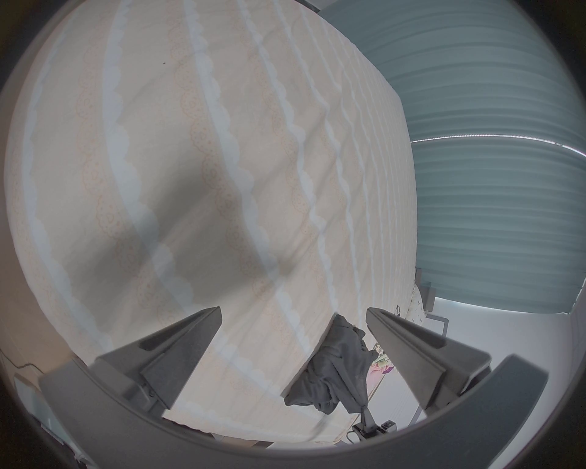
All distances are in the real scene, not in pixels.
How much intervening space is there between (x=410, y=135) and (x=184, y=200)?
160.2cm

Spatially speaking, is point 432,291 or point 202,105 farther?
point 432,291

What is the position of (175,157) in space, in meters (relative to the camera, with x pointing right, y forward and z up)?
(-0.079, 0.085, 0.052)

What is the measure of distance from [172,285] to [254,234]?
0.075 m

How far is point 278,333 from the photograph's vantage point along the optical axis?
161 mm

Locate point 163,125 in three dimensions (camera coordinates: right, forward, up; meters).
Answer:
(-0.087, 0.075, 0.074)

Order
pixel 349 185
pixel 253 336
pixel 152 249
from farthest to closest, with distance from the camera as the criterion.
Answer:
pixel 349 185 → pixel 253 336 → pixel 152 249

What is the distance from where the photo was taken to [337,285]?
237 millimetres

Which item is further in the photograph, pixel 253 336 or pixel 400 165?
pixel 400 165

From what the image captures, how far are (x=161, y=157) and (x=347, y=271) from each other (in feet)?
0.897

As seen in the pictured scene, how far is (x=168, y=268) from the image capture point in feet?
0.293

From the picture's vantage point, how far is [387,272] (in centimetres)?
45.1

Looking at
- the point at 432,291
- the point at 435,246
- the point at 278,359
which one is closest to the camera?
the point at 278,359

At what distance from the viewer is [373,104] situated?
33.1cm

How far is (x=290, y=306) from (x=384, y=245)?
33.8 centimetres

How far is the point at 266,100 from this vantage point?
0.125 m

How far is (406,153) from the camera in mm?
660

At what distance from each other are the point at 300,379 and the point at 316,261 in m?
0.187

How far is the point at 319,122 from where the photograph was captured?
17.8 cm

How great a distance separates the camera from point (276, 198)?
146 millimetres

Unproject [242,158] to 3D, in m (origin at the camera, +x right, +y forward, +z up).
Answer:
(-0.040, 0.119, 0.062)

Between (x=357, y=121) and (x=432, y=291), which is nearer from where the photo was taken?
(x=357, y=121)

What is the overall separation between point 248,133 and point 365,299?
0.382 metres
